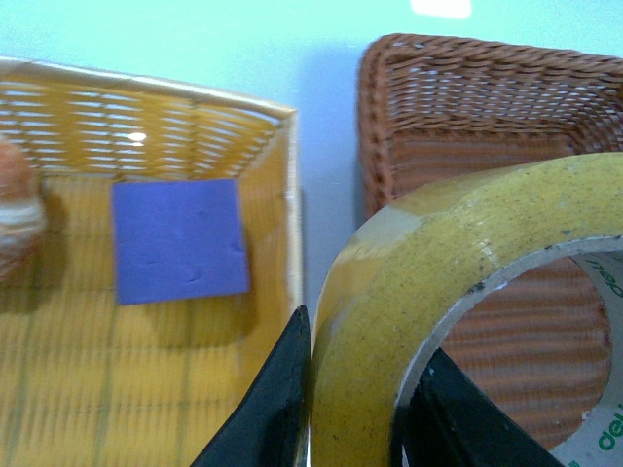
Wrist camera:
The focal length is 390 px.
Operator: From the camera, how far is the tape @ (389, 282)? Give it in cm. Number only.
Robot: 7
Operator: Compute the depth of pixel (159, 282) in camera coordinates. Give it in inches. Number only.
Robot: 7
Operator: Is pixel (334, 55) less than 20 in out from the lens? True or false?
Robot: true
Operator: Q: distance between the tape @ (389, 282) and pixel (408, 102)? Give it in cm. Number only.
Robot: 24
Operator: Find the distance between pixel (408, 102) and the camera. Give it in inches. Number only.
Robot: 11
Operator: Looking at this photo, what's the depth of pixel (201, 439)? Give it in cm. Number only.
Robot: 22
